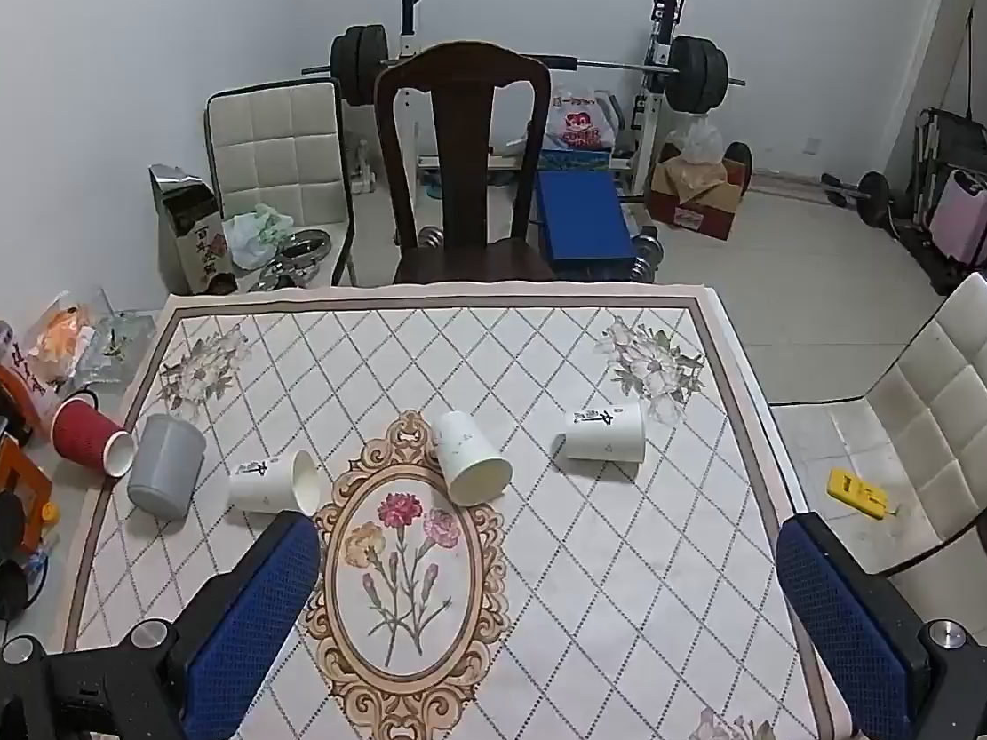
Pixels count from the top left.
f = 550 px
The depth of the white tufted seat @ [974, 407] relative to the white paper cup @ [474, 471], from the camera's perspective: farther.
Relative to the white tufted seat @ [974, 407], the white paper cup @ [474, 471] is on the left in the image.
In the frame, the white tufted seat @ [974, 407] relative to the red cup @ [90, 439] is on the right.
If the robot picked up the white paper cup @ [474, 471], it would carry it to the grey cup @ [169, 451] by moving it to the left in the frame.
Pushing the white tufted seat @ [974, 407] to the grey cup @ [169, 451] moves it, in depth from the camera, closer
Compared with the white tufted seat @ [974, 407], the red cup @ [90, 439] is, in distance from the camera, closer.
